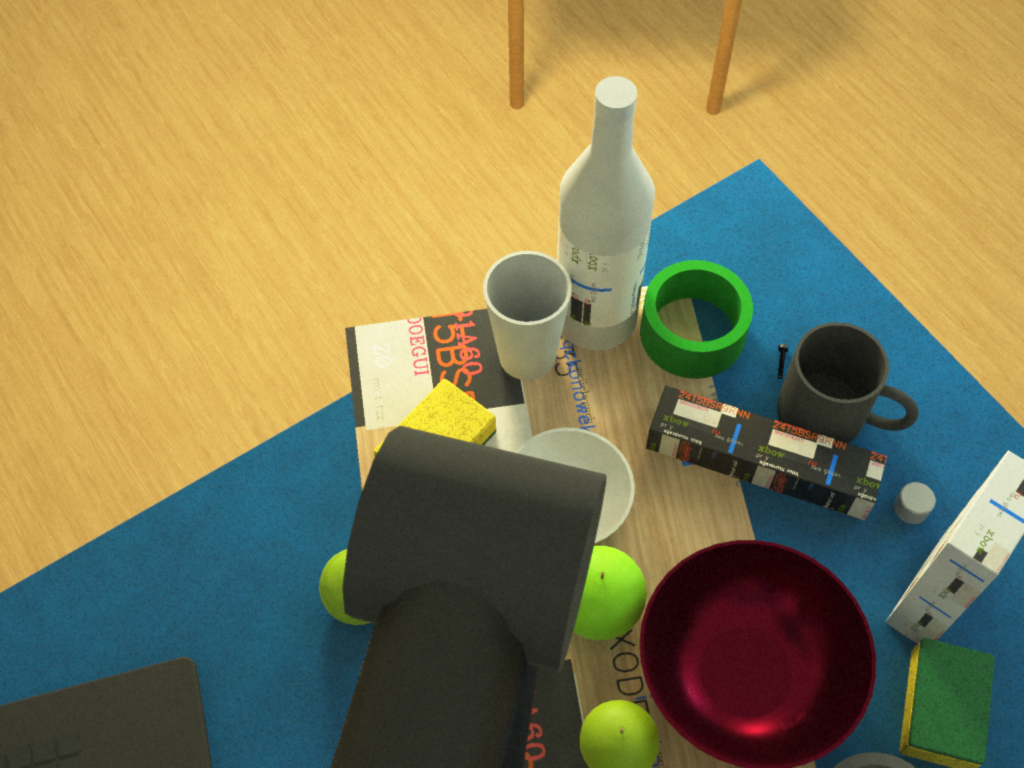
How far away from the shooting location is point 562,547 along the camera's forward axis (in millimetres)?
507

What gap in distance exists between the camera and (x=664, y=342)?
1098 mm

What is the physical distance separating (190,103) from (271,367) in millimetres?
632

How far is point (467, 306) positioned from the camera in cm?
221.5

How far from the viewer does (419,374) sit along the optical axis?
44.71 inches

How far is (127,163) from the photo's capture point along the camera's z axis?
2.38 m

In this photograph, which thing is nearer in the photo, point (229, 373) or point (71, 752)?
point (71, 752)

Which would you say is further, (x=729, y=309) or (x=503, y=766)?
(x=729, y=309)

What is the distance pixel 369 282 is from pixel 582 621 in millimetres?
1359

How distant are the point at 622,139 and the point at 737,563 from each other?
1.139ft

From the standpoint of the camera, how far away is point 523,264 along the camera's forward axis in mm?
1073

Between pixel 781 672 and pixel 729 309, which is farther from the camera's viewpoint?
pixel 729 309

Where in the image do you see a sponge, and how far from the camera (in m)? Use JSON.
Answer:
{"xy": [947, 704], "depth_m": 0.954}

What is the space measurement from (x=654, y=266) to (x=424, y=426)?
0.28m

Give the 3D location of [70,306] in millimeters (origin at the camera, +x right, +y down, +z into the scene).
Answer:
(-783, -137, 2224)

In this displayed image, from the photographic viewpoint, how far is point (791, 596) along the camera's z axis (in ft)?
3.30

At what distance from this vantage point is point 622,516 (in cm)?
104.2

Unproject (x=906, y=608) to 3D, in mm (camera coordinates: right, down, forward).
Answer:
(307, 175, 977)
